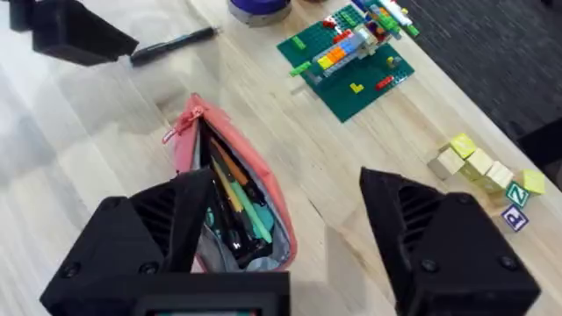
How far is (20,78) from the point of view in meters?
0.437

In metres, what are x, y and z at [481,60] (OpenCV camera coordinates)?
(1.037, -0.493, 1.692)

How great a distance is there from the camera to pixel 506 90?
1.638m

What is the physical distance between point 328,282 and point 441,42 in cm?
169.7

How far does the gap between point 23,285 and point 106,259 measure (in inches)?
14.05

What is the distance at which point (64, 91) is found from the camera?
438mm

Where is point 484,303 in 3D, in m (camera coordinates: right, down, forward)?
(0.062, 0.047, 0.100)

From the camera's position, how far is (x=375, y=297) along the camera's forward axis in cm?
39.7

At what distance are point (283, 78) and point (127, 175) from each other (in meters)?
0.255

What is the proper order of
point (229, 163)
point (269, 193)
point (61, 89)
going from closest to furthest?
point (269, 193) < point (229, 163) < point (61, 89)

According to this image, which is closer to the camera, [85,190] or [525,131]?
[85,190]

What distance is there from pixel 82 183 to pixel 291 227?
27.2cm

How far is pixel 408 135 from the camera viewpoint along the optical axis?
47.9 cm

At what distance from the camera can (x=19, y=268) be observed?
363mm

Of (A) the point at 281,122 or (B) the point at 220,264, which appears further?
(A) the point at 281,122

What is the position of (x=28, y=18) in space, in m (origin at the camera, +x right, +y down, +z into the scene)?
(-0.204, -0.107, 0.255)

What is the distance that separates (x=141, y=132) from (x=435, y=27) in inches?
69.68

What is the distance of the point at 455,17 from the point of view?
177.8cm

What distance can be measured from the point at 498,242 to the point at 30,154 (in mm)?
494

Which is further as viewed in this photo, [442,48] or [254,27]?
[442,48]

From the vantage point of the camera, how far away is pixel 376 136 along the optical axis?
0.472 m

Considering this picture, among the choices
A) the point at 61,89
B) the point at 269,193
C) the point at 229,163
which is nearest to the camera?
the point at 269,193

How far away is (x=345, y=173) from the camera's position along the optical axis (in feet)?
1.467
